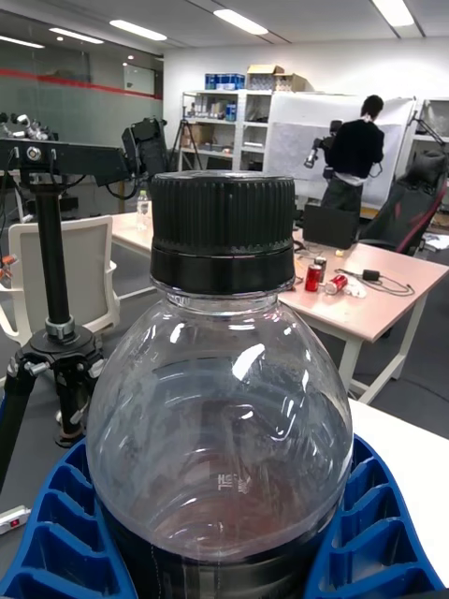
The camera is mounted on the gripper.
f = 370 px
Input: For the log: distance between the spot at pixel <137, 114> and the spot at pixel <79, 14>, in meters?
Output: 1.68
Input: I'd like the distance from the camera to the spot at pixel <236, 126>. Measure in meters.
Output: 6.57
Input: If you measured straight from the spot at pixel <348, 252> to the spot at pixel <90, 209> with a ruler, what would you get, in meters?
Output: 4.63
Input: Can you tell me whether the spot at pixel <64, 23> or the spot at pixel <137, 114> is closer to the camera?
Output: spot at pixel <64, 23>
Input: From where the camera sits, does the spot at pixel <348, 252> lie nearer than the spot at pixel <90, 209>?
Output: yep
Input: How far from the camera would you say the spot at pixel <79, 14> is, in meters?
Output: 5.72
